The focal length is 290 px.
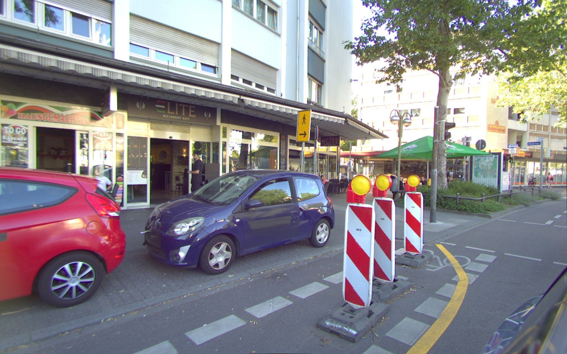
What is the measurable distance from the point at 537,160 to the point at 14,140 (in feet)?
148

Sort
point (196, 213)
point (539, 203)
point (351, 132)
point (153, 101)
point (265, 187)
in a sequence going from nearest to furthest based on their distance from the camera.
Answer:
1. point (196, 213)
2. point (265, 187)
3. point (153, 101)
4. point (539, 203)
5. point (351, 132)

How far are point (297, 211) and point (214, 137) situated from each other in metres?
6.87

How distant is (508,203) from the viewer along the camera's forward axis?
12217 mm

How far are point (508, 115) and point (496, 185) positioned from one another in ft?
75.8

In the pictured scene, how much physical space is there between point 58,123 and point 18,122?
0.79 metres

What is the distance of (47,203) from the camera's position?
304cm

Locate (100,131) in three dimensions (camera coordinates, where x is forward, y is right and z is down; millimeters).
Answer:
(8300, -5067, -1148)

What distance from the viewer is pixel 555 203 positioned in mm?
13575

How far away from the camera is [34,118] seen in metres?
7.35

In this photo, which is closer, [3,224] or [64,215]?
[3,224]

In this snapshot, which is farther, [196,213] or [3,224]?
[196,213]

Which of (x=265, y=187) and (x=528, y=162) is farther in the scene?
(x=528, y=162)

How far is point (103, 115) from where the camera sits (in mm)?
8293

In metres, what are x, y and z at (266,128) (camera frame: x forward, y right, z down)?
(12.87, -0.58, -1.93)

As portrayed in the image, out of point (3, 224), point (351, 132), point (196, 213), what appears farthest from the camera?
point (351, 132)

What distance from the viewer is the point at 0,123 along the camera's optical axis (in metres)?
6.93

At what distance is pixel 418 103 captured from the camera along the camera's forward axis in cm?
3178

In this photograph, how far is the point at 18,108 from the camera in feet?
23.4

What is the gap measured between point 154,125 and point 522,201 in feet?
50.3

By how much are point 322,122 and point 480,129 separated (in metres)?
23.1

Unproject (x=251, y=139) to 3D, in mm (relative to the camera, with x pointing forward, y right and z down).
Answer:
(12075, -1161, -1338)

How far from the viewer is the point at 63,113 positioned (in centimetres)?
774
